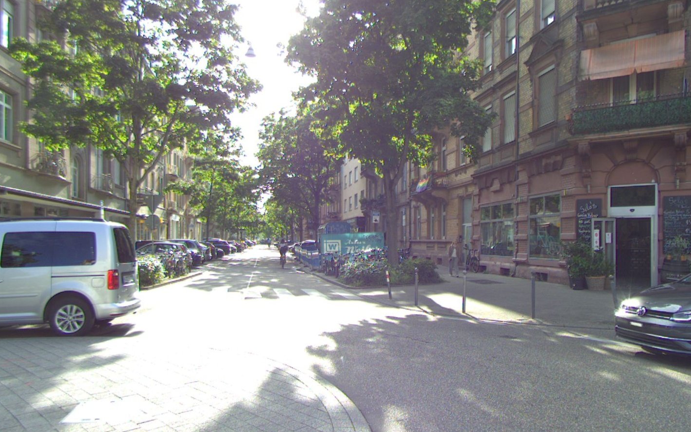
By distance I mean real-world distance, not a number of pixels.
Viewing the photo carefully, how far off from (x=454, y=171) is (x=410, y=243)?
335 inches

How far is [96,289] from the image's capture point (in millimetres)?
7280

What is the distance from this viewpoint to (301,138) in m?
40.1

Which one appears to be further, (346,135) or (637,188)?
(346,135)

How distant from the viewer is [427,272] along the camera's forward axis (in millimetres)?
18608

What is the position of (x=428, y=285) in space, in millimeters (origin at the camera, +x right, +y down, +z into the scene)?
(2768, 2205, 15835)

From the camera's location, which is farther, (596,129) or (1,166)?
(1,166)

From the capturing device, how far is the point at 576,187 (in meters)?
15.5

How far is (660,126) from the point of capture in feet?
44.5

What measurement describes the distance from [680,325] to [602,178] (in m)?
10.4

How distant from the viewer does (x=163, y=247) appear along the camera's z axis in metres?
20.4

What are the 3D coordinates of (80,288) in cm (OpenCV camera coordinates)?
(-423, 112, 752)

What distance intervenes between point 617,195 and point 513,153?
5014 millimetres

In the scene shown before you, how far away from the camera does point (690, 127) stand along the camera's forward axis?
13.6 metres

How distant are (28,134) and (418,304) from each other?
18.2 metres

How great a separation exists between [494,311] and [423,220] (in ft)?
65.0

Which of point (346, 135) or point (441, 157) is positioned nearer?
point (346, 135)

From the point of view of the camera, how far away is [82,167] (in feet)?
86.8

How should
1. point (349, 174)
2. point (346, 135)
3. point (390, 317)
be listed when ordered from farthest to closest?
point (349, 174)
point (346, 135)
point (390, 317)

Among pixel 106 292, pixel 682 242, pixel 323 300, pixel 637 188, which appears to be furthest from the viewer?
pixel 637 188

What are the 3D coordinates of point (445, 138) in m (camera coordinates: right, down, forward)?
(5.57, -4.12, 26.98)

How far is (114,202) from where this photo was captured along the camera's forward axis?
32.1m

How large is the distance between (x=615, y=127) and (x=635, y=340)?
9522mm
